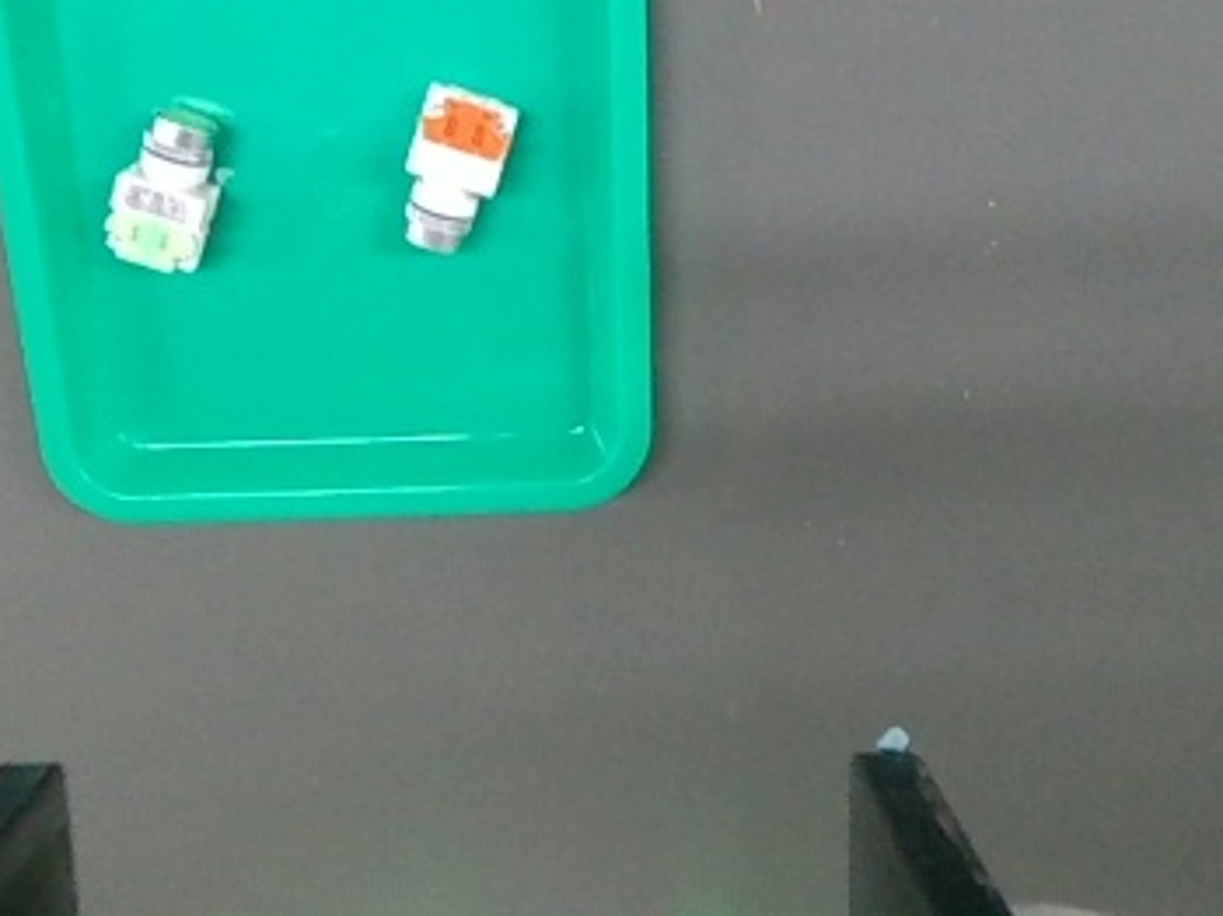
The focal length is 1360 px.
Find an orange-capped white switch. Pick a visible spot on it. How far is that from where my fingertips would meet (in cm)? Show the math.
Where the fingertips would meet: at (467, 852), depth ≈ 16.4 cm
Orange-capped white switch: at (459, 166), depth ≈ 54.7 cm
Forward = object depth - fingertip depth = 54.7 - 16.4 = 38.3 cm
Right of the fingertips ≈ -2.7 cm
Down from the fingertips ≈ -13.2 cm
Straight-line distance = √(forward² + right² + down²) = √(38.3² + (-2.7)² + (-13.2)²) = 40.6 cm
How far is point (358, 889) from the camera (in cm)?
68.2
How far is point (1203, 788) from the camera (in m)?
0.660
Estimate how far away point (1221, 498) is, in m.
0.613
